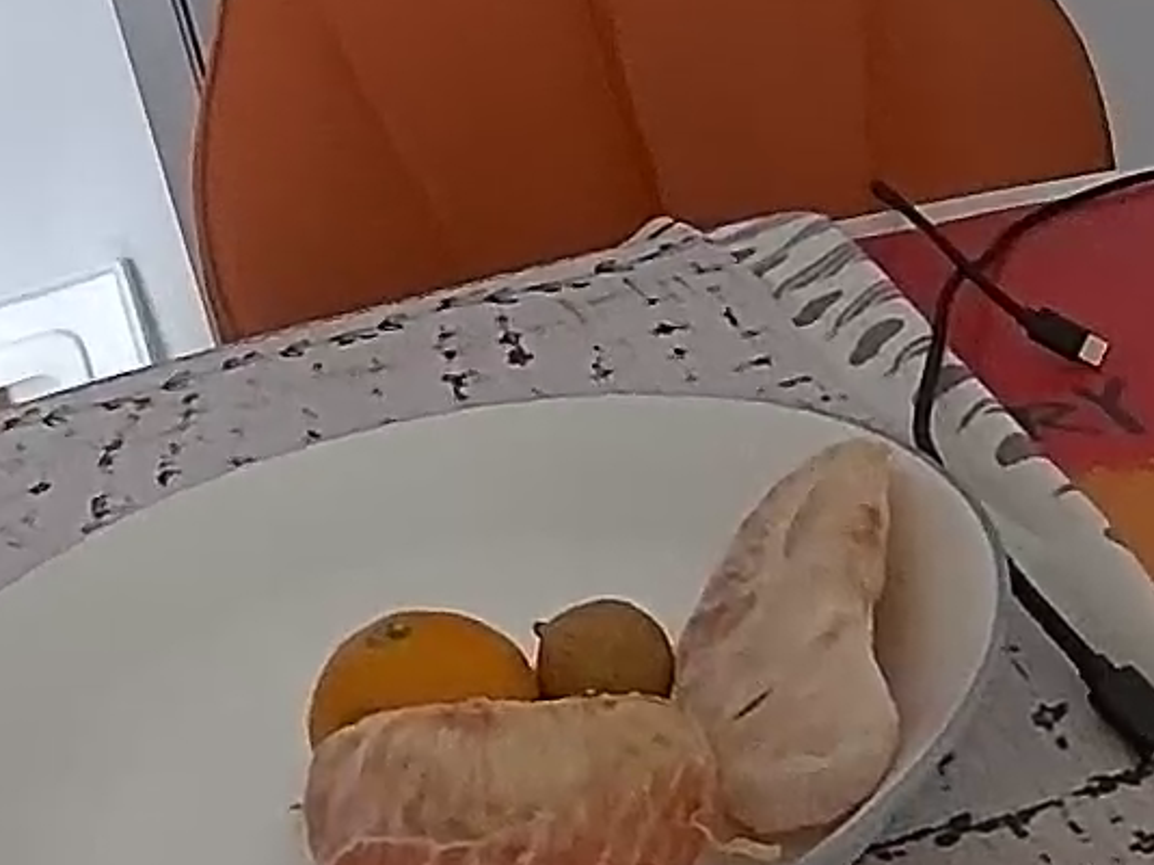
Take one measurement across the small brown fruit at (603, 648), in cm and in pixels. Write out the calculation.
True span ≈ 2.4 cm
Opposite edges: (536, 650), (672, 647)
Apparent span = √((672 − 536)² + (650 − 647)²) = 136 px
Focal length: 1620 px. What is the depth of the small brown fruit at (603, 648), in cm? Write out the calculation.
Distance from the camera = focal length × true span / apparent span = 1620 × 2.4 / 136 = 28.6 cm
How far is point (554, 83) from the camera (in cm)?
82.3
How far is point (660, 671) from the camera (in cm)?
27.8
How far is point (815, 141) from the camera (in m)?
0.82
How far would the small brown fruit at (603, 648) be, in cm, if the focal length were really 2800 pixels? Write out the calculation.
Distance from the camera = focal length × true span / apparent span = 2800 × 2.4 / 136 = 49.4 cm
